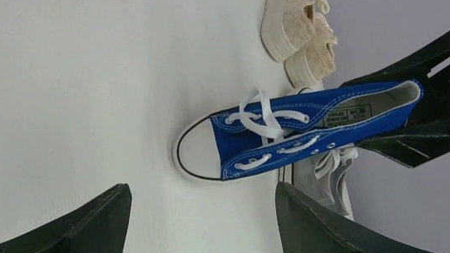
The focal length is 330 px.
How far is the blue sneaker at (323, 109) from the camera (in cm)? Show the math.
Physical span ≈ 25.8 cm
Edges: (174, 159), (412, 80)
Span in pixels = √((412 - 174)² + (159 - 80)²) = 251 px
Distance from the camera = focal length · physical span / span in pixels = 330 · 25.8 / 251 = 33.9 cm
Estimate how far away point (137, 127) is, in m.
0.36
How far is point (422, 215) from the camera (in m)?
0.73
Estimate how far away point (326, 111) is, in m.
0.32
